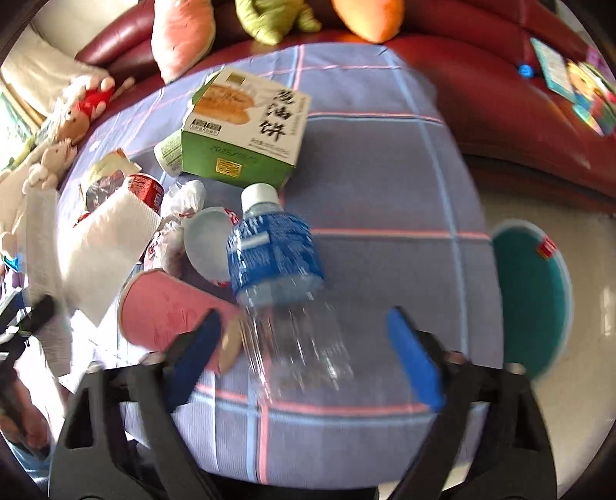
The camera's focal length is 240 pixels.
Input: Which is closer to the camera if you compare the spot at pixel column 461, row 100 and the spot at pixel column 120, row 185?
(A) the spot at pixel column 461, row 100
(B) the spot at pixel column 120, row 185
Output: (B) the spot at pixel column 120, row 185
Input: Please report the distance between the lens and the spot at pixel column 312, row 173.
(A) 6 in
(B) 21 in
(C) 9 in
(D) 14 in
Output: (C) 9 in
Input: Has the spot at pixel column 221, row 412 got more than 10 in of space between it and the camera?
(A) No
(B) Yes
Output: (A) No
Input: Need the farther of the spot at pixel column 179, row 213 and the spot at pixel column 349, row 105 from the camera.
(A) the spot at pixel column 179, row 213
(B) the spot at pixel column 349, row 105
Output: (B) the spot at pixel column 349, row 105
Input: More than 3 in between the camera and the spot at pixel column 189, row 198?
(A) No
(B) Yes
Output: (B) Yes
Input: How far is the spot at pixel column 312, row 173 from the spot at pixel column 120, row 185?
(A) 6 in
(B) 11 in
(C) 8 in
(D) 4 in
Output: (B) 11 in
